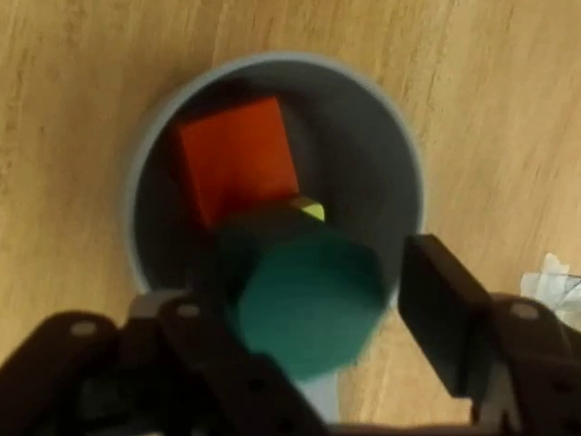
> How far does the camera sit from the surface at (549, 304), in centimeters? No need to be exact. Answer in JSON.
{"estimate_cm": 30}
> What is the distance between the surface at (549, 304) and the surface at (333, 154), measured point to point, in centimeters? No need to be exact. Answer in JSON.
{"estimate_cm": 12}
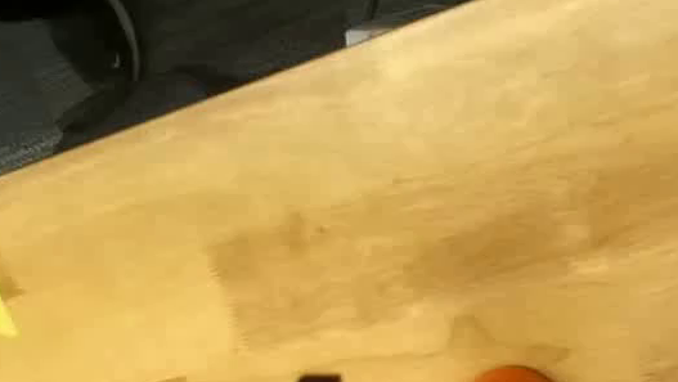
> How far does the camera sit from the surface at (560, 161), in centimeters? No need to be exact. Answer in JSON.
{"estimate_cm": 47}
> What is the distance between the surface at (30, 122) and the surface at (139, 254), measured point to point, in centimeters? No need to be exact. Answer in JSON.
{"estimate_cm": 96}
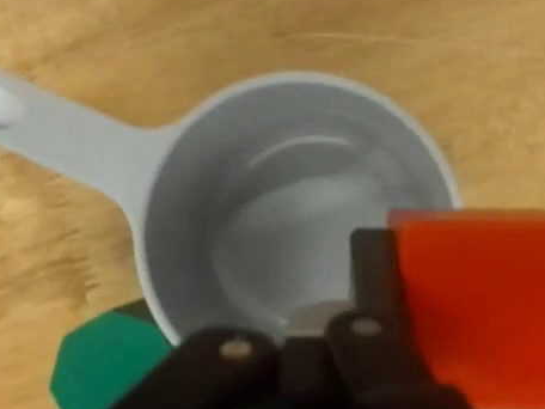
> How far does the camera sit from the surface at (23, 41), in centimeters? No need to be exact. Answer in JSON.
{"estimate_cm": 30}
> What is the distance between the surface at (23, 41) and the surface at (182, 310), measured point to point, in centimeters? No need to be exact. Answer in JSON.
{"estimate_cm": 12}
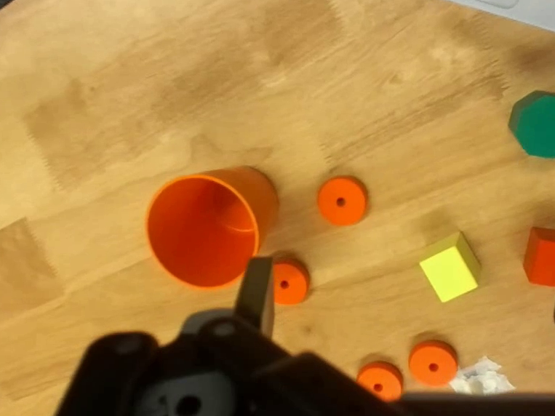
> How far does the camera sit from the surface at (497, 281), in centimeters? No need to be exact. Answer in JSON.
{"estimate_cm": 38}
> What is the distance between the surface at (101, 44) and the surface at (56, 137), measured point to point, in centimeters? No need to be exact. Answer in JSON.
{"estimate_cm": 9}
